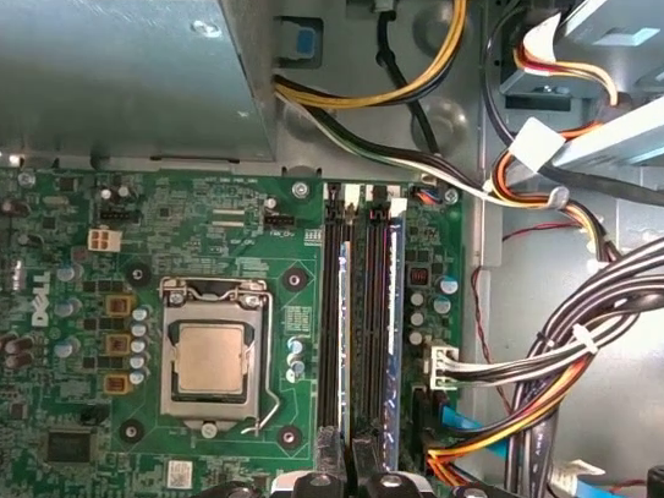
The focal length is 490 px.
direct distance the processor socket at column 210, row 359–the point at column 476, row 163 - 16.4 centimeters
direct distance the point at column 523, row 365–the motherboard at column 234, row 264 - 13.4 centimeters
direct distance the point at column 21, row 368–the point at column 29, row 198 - 8.2 centimeters
